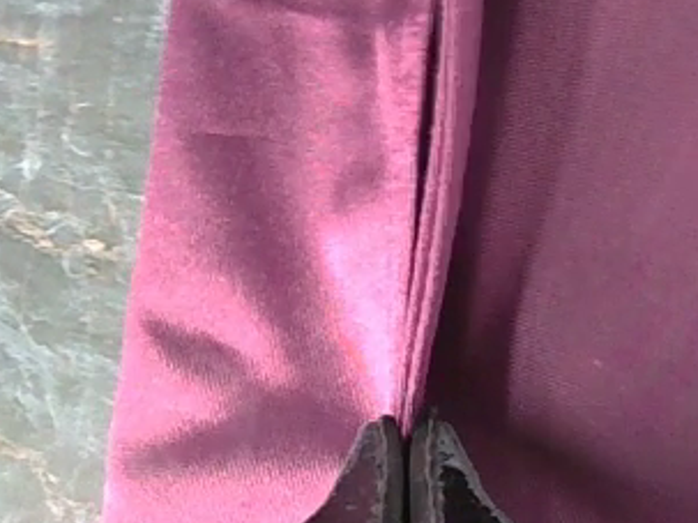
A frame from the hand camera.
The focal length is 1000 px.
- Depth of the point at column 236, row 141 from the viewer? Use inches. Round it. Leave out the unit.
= 7
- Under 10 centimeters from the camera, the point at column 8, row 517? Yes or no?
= no
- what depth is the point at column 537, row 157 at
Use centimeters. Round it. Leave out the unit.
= 15
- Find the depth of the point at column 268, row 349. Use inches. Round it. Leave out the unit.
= 7
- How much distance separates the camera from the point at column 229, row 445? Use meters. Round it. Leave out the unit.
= 0.17
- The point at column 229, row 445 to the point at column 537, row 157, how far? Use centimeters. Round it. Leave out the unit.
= 7
